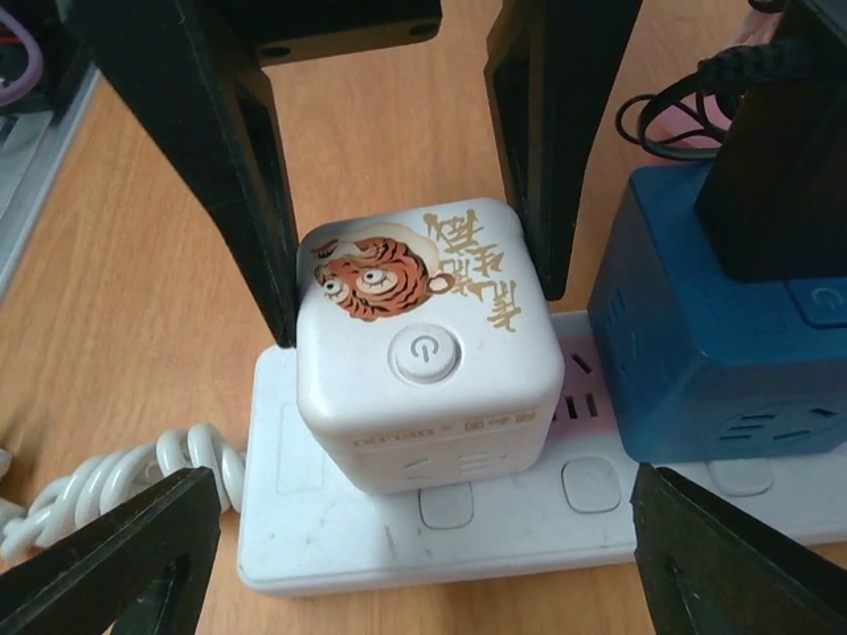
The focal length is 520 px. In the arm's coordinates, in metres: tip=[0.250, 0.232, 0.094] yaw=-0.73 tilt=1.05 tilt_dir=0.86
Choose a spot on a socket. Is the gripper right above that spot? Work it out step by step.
Socket: pixel (344, 529)
Going straight down, the gripper lands at: (431, 552)
Error right in the image: about -0.024 m
Error up in the image: about 0.006 m
Image right, in the arm's axes = (cos(yaw), sin(yaw)) = (cos(-0.73), sin(-0.73)) = (0.745, -0.667)
Image up, in the arm's axes = (-sin(yaw), cos(yaw)) = (0.667, 0.745)
Move = error right * image right + error up * image up = -0.024 * (0.745, -0.667) + 0.006 * (0.667, 0.745) = (-0.014, 0.020) m
Target = tip + move = (0.250, 0.232) + (-0.014, 0.020) = (0.236, 0.252) m
Length of the move = sqrt((-0.014)^2 + 0.020^2) = 0.024 m
Lined up (within 0.02 m)? 0.024 >= 0.02, so no
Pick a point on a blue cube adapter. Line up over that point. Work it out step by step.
Blue cube adapter: pixel (715, 344)
Going straight down, the gripper lands at: (431, 552)
Error right in the image: about 0.060 m
Error up in the image: about 0.029 m
Image right, in the arm's axes = (cos(yaw), sin(yaw)) = (cos(-0.73), sin(-0.73)) = (0.745, -0.667)
Image up, in the arm's axes = (-sin(yaw), cos(yaw)) = (0.667, 0.745)
Move = error right * image right + error up * image up = 0.060 * (0.745, -0.667) + 0.029 * (0.667, 0.745) = (0.064, -0.018) m
Target = tip + move = (0.250, 0.232) + (0.064, -0.018) = (0.314, 0.214) m
Length of the move = sqrt(0.064^2 + (-0.018)^2) = 0.066 m
Lined up before moving (within 0.02 m)? 0.066 >= 0.02, so no
